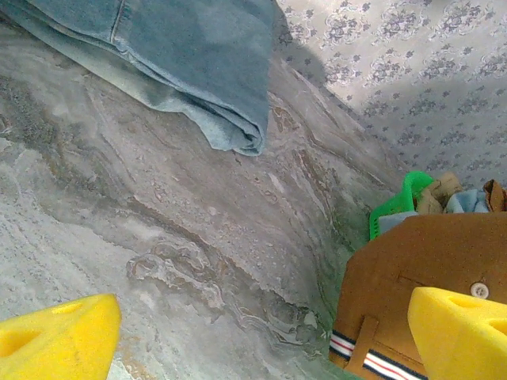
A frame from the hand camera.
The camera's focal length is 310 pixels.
Operator: In a 180-degree rotated copy of this photo, is the gripper to the right of the pale button @ (479, 290)?
Robot: Yes.
Operator: Which side of the gripper, left or right, faces away from the pale button @ (479, 290) in the camera image?
Robot: Left.
